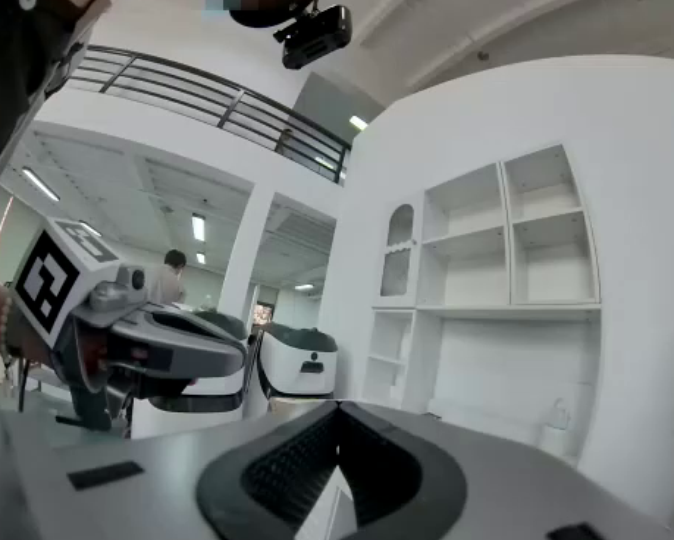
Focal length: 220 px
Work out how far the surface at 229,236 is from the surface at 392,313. 3.82m
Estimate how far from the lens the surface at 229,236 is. 4.01m
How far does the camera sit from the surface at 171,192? 2.90m
